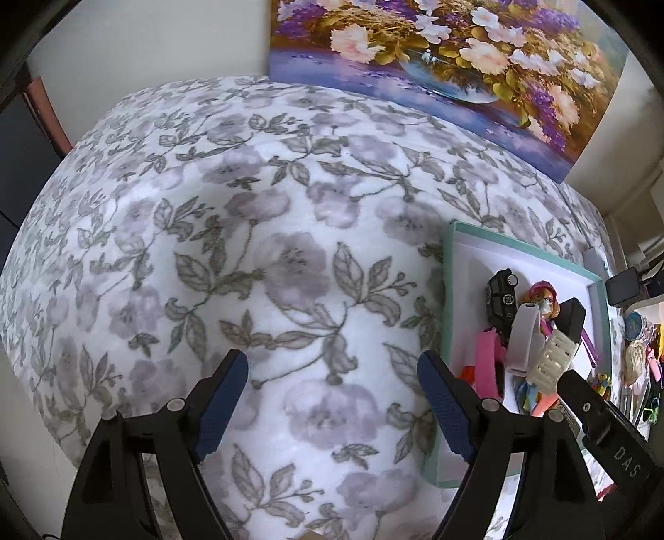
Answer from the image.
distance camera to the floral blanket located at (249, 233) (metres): 0.23
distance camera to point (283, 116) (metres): 0.30
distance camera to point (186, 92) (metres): 0.35
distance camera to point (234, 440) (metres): 0.16
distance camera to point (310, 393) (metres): 0.18
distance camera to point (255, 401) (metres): 0.18
